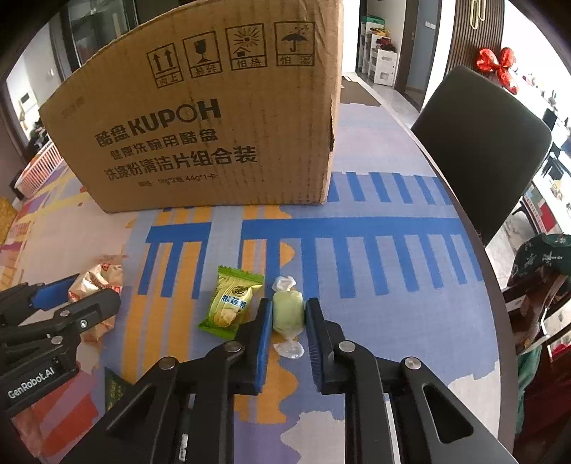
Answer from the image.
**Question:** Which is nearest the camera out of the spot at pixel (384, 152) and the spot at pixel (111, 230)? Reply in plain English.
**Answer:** Going with the spot at pixel (111, 230).

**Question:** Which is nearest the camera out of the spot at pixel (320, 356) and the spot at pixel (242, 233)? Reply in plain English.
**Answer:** Going with the spot at pixel (320, 356).

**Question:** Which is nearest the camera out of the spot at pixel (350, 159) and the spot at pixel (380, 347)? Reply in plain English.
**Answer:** Going with the spot at pixel (380, 347).

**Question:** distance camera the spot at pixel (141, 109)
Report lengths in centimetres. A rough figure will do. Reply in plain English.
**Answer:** 9 cm.

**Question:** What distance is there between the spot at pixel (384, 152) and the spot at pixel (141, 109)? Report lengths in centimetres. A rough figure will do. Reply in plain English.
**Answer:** About 23 cm apart.

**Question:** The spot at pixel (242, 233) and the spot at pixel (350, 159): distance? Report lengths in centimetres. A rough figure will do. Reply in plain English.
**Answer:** Close to 13 cm.

